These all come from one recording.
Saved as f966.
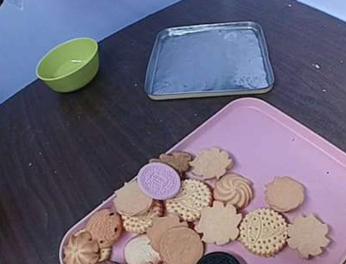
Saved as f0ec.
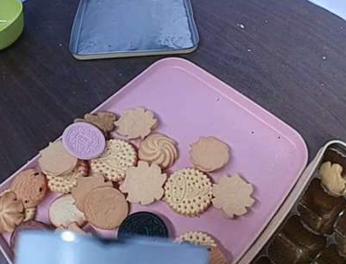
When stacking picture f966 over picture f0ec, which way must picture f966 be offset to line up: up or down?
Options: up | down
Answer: up
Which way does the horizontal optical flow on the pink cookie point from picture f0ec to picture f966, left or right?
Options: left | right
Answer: right
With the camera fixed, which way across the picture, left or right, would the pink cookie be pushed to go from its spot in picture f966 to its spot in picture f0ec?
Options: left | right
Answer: left
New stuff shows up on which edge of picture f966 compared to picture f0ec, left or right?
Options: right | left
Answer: left
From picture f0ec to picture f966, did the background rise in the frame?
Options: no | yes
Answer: no
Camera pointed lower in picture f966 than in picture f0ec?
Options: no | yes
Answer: no
